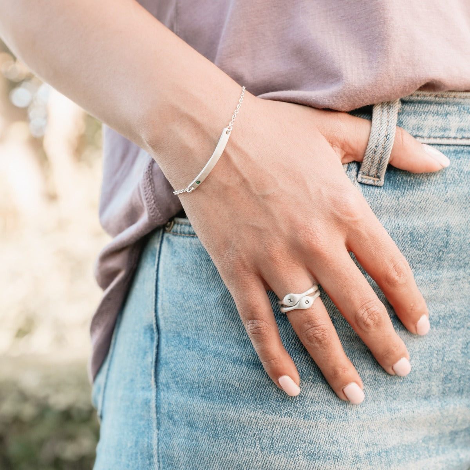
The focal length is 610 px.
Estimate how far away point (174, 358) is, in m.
0.32
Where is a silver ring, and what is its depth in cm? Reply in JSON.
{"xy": [299, 299], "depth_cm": 28.6}
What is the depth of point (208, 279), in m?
0.32
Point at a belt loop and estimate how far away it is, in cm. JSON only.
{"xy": [380, 143], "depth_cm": 29.8}
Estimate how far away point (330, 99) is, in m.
0.29
